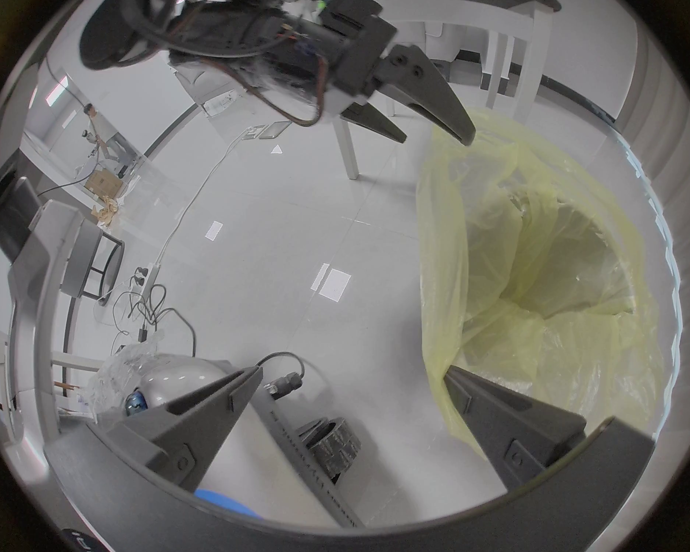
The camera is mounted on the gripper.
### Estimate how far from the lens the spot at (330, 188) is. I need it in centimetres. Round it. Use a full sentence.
Measured from the camera, the spot at (330, 188) is 49 cm away.

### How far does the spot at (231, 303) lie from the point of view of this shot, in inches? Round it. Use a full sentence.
In this image, the depth of the spot at (231, 303) is roughly 17 in.

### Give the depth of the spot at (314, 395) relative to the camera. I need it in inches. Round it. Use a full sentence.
From the viewpoint of this photo, the spot at (314, 395) is 13 in away.

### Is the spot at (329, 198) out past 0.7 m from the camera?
Nope

